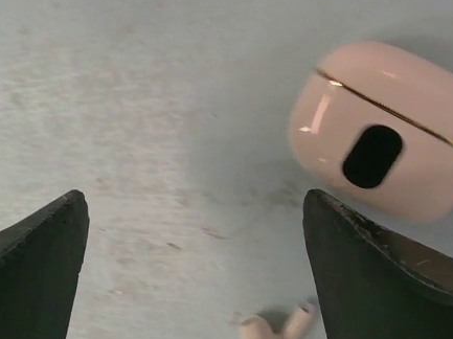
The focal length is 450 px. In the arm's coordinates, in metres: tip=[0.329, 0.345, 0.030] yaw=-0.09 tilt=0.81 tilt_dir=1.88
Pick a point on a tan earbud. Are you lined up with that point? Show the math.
Tan earbud: pixel (275, 335)
Going straight down, the gripper lands at: (216, 183)
Error right in the picture: about 0.024 m
Error up in the picture: about -0.055 m
Picture right, in the arm's axes = (cos(yaw), sin(yaw)) = (cos(-0.09), sin(-0.09)) = (0.996, -0.090)
Picture up, in the arm's axes = (-sin(yaw), cos(yaw)) = (0.090, 0.996)
Move = error right * picture right + error up * picture up = 0.024 * (0.996, -0.090) + (-0.055) * (0.090, 0.996) = (0.019, -0.057) m
New position = tip + move = (0.329, 0.345) + (0.019, -0.057) = (0.348, 0.288) m
Length of the move = sqrt(0.019^2 + (-0.057)^2) = 0.060 m
Lined up (within 0.02 m)? 0.060 >= 0.02, so no
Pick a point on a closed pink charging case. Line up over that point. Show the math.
Closed pink charging case: pixel (394, 129)
Going straight down, the gripper lands at: (216, 183)
Error right in the picture: about 0.060 m
Error up in the picture: about 0.025 m
Picture right, in the arm's axes = (cos(yaw), sin(yaw)) = (cos(-0.09), sin(-0.09)) = (0.996, -0.090)
Picture up, in the arm's axes = (-sin(yaw), cos(yaw)) = (0.090, 0.996)
Move = error right * picture right + error up * picture up = 0.060 * (0.996, -0.090) + 0.025 * (0.090, 0.996) = (0.062, 0.020) m
New position = tip + move = (0.329, 0.345) + (0.062, 0.020) = (0.391, 0.365) m
Length of the move = sqrt(0.062^2 + 0.020^2) = 0.065 m
Lined up to begin with (within 0.02 m)? 0.065 >= 0.02, so no
